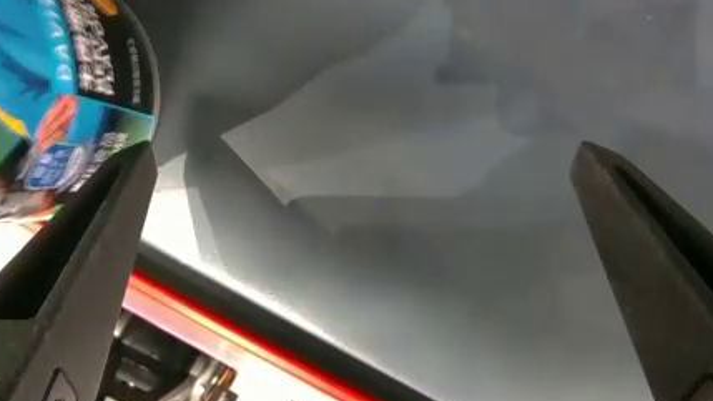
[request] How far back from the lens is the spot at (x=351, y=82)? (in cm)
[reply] ~13.9 cm.
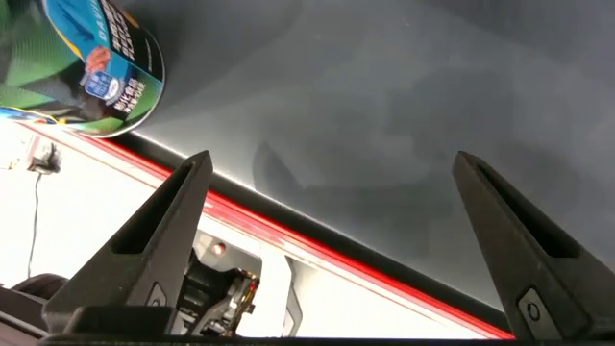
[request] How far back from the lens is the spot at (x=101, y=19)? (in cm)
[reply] ~12.1 cm.
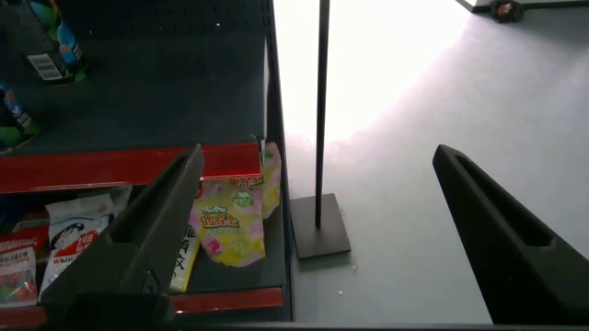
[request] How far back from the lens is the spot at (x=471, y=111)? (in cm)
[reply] ~169.5 cm.
